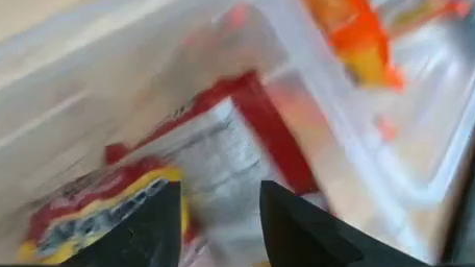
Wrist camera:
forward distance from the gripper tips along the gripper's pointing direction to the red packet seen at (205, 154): 3.9 cm.
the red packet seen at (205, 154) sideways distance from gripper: Left: 0.5 cm.
